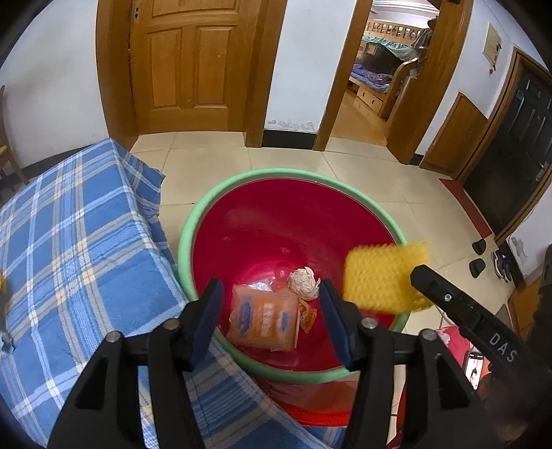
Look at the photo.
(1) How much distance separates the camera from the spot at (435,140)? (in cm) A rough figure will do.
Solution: 135
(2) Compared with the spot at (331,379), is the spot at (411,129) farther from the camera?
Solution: yes
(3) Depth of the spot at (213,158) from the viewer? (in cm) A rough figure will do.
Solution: 113
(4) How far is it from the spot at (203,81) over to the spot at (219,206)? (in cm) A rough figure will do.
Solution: 125
